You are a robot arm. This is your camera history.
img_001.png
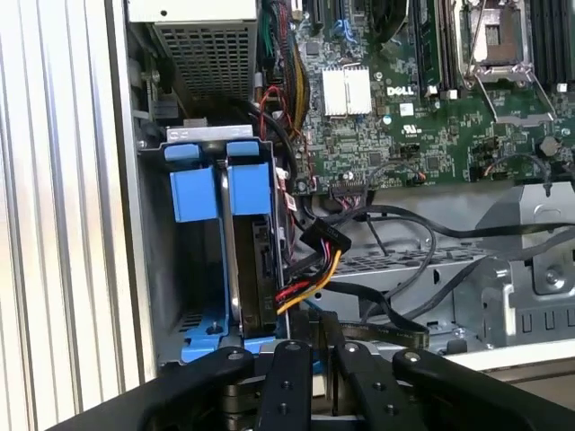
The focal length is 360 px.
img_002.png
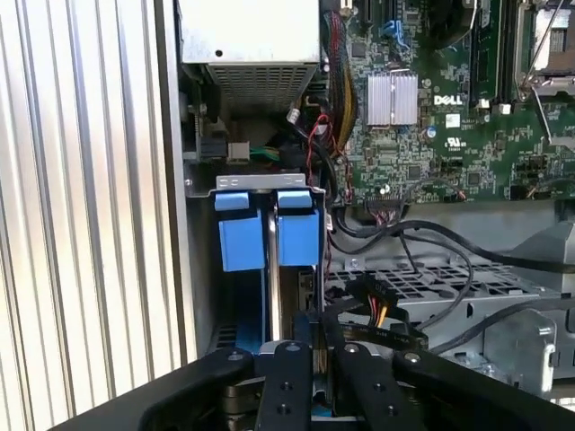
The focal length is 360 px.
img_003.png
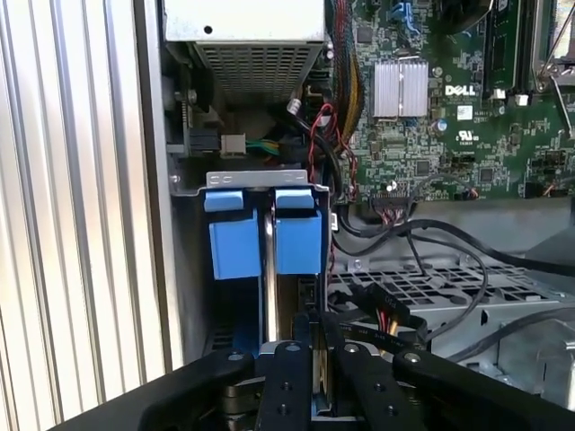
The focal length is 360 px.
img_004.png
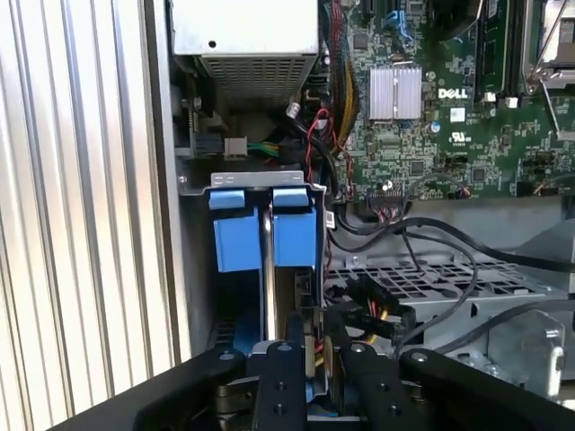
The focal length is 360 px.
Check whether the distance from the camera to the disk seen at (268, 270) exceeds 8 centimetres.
Yes

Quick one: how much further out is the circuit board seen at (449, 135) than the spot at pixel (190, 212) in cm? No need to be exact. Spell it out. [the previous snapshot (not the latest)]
Fourteen centimetres

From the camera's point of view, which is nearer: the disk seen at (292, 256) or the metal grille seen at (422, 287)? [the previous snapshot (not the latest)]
The disk

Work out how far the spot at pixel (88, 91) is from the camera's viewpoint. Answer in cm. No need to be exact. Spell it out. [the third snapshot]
Twenty-nine centimetres

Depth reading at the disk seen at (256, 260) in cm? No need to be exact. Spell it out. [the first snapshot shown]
Nineteen centimetres

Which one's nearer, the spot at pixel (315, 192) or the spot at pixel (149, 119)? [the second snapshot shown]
The spot at pixel (315, 192)

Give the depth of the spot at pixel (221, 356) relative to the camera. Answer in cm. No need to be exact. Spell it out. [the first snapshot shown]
Eleven centimetres

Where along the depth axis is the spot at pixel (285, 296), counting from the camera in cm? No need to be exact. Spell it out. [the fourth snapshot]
Nineteen centimetres

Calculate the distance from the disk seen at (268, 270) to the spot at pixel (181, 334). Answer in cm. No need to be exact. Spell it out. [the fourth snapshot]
Five centimetres

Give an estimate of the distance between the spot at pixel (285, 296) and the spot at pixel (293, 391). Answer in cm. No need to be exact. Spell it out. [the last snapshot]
Ten centimetres

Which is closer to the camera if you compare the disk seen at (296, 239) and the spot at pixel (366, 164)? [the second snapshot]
The disk seen at (296, 239)

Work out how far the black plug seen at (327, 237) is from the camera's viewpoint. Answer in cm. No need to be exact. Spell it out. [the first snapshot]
Nineteen centimetres

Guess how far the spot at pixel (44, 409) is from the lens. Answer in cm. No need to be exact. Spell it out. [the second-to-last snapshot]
Thirty-three centimetres

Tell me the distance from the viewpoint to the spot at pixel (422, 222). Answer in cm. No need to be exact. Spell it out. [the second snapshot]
Thirty-three centimetres

